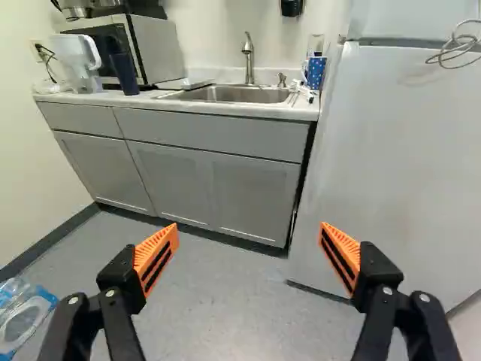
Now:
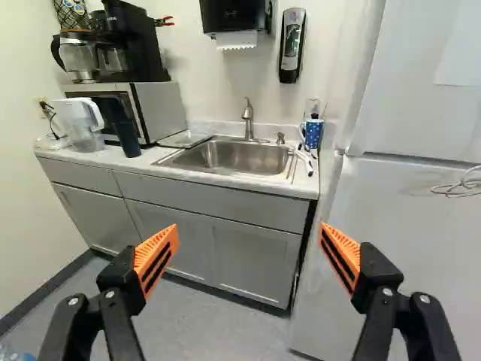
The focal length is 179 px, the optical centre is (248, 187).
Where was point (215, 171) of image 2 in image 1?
[215, 102]
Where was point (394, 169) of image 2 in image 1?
[393, 55]
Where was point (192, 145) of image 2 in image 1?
[191, 87]
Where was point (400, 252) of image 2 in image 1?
[396, 154]
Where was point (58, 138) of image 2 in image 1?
[55, 82]
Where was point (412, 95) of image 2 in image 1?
out of view
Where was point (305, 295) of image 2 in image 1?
[302, 218]
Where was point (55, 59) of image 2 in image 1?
out of view
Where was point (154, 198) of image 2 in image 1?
[155, 135]
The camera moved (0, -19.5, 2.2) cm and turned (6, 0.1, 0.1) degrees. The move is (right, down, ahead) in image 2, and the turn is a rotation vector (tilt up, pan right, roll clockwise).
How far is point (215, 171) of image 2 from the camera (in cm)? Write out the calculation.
In image 1: (215, 102)
Lens distortion: small
Without the rotation = (215, 102) rotated by (-6, -0.1, -0.1) degrees = (216, 124)
Disparity in y = 124 − 171 = -47 px
Pixels from centre = 124 − 187 = -63 px
Depth = (focal length × move down − pixels from centre × move ahead) ÷ disparity = (179 × (-19.5) − (-63) × 2.2) ÷ (-47) = (-3490.5 − (-138.6)) ÷ (-47) = -3351.9 ÷ (-47) = 71.3 cm
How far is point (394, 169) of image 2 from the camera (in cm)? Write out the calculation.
In image 1: (393, 55)
Lens distortion: too large to triangulate
Depth by eye ≈ 35.7 cm
